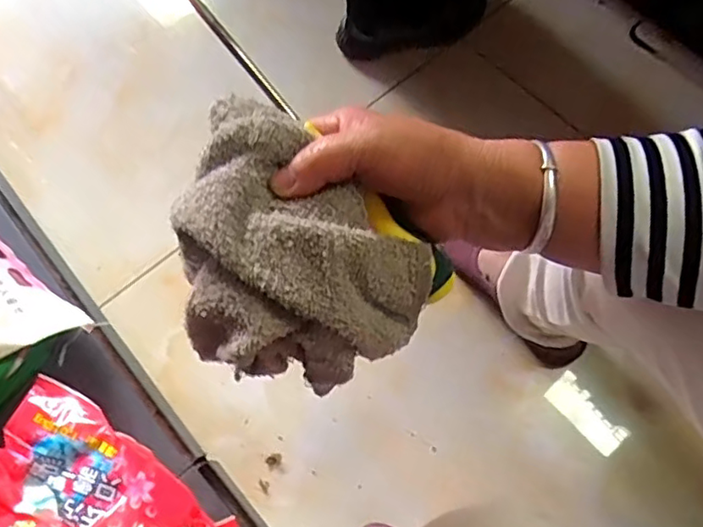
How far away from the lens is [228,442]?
28.32 inches

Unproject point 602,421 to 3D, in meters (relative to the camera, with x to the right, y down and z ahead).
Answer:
(0.296, 0.186, 0.705)

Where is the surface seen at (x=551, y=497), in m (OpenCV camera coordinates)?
(0.231, 0.270, 0.689)

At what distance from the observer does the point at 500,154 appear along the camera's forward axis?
29.1cm

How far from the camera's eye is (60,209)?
87.2 centimetres

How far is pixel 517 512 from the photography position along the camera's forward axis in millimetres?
687

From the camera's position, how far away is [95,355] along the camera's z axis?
0.614 metres

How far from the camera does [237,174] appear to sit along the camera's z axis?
27.8 centimetres

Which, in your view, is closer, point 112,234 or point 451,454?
point 451,454

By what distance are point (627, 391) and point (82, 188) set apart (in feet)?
2.551

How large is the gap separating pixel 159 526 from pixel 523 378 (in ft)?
1.484

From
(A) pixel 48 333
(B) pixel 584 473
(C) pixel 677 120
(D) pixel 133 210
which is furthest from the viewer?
(C) pixel 677 120

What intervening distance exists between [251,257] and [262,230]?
1.3cm

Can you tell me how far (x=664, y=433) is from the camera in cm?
68.5

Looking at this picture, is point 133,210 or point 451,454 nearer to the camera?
point 451,454

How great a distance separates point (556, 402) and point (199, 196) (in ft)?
1.886

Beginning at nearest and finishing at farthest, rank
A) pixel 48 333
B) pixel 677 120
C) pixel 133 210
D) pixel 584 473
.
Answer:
pixel 48 333 < pixel 584 473 < pixel 133 210 < pixel 677 120

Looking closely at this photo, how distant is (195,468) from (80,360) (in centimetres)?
16.5

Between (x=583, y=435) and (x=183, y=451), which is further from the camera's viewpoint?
(x=583, y=435)

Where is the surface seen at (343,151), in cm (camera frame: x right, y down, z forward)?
(-0.4, -5.2, 27.6)

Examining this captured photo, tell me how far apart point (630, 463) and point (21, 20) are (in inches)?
45.21

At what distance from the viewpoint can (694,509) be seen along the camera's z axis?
2.167 feet

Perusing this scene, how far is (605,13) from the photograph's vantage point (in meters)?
0.921
